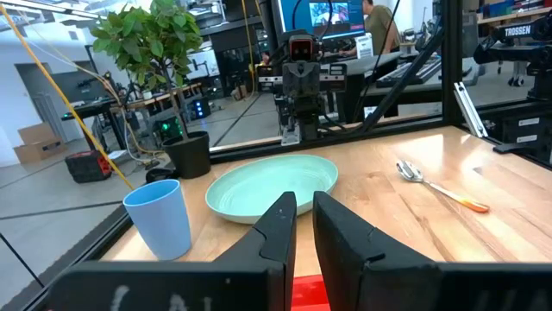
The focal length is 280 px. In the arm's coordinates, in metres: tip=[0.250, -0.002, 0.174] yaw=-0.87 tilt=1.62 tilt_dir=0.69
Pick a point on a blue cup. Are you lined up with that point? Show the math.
Blue cup: at (153, 203)
Where the gripper would land, going straight down: below the picture
Gap right in the picture ≈ -0.192 m
Gap up in the picture ≈ 0.231 m
Picture right, in the arm's axes = (cos(yaw), sin(yaw)) = (cos(-0.87), sin(-0.87)) = (0.645, -0.764)
Picture up, in the arm's axes = (-sin(yaw), cos(yaw)) = (0.764, 0.645)
Move = gap right · picture right + gap up · picture up = -0.192 · (0.645, -0.764) + 0.231 · (0.764, 0.645) = (0.053, 0.296) m
Goal = tip + move = (0.250, -0.002) + (0.053, 0.296) = (0.303, 0.294) m
Distance to move = √(0.053² + 0.296²) = 0.301 m
Lined up (within 0.02 m)? 0.301 ≥ 0.02, so no
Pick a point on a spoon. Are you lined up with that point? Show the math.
Spoon: at (410, 173)
Where the gripper would land, going straight down: below the picture
Gap right in the picture ≈ 0.194 m
Gap up in the picture ≈ 0.360 m
Picture right, in the arm's axes = (cos(yaw), sin(yaw)) = (cos(-0.87), sin(-0.87)) = (0.645, -0.764)
Picture up, in the arm's axes = (-sin(yaw), cos(yaw)) = (0.764, 0.645)
Move = gap right · picture right + gap up · picture up = 0.194 · (0.645, -0.764) + 0.360 · (0.764, 0.645) = (0.400, 0.084) m
Goal = tip + move = (0.250, -0.002) + (0.400, 0.084) = (0.650, 0.082) m
Distance to move = √(0.400² + 0.084²) = 0.409 m
Lined up (within 0.02 m)? 0.409 ≥ 0.02, so no
